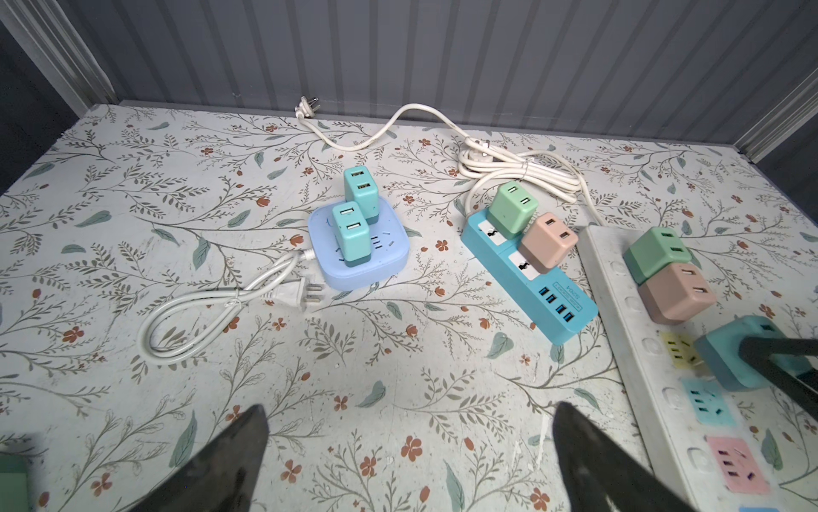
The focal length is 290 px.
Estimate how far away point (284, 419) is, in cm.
23.6
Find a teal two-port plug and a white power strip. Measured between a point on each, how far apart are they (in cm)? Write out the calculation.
Teal two-port plug: at (350, 226), depth ≈ 25.9 cm
White power strip: at (669, 381), depth ≈ 25.5 cm
Offset in the image plane ≈ 31.2 cm
Depth offset = 25.9 - 25.5 = 0.4 cm
Straight-line distance = sqrt(offset in the image plane^2 + depth offset^2) = sqrt(31.2^2 + 0.4^2) = 31.2 cm
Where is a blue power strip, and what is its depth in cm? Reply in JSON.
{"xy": [546, 295], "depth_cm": 29.1}
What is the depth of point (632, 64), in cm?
47.2
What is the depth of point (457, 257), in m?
0.345
